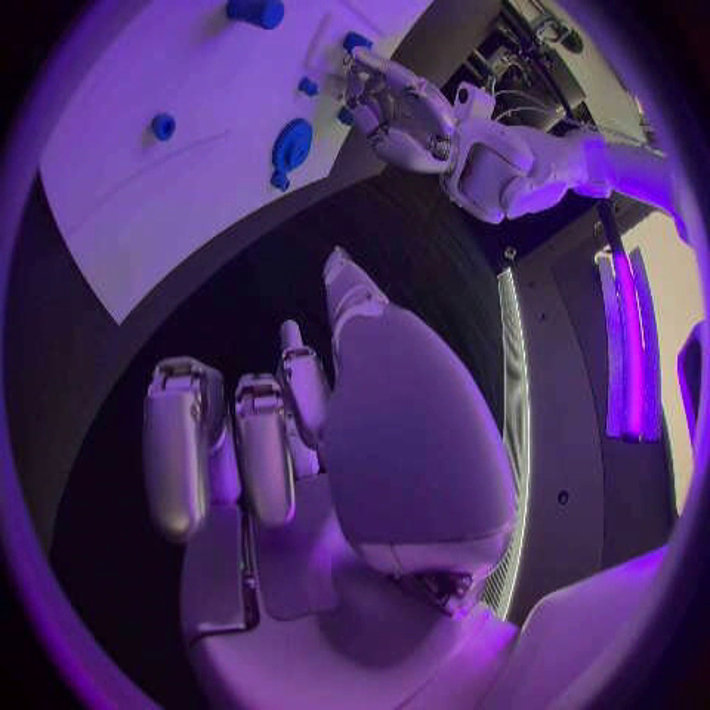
The camera is separated from point <519, 329> by 1.58 m.
The camera's distance to point <360, 145> comes out to 0.36 m.
Of point <502, 366> and point <508, 269>, the camera is closer to point <502, 366>.
Point <434, 201> has a depth from the camera of 1.63 m.
